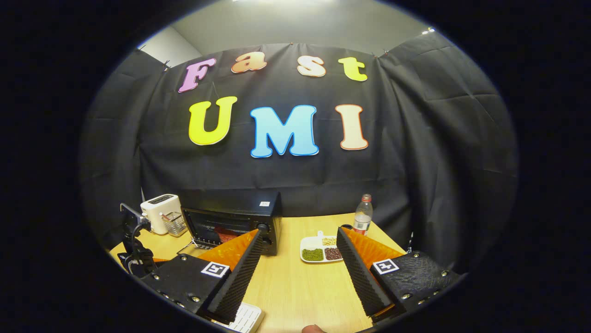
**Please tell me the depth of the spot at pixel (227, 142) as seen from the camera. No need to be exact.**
70 centimetres

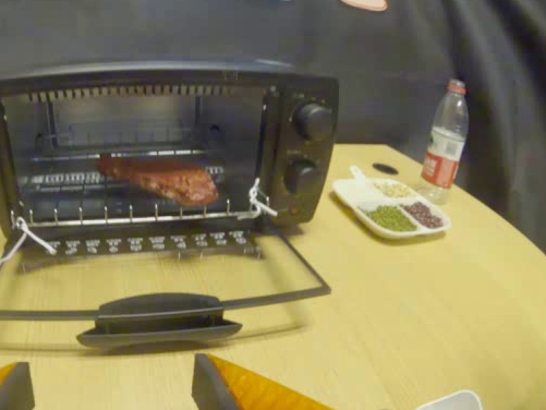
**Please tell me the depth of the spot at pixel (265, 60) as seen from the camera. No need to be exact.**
70 centimetres

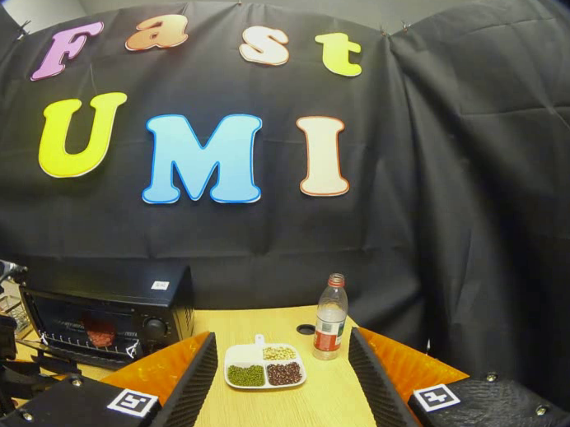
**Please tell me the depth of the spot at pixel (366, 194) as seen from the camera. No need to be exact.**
83 centimetres

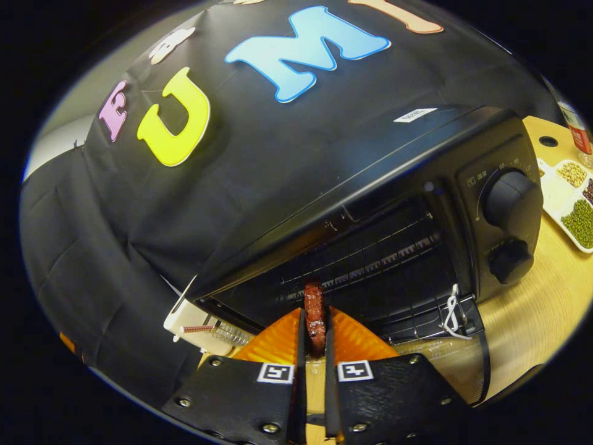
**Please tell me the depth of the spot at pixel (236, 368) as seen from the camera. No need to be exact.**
6 centimetres

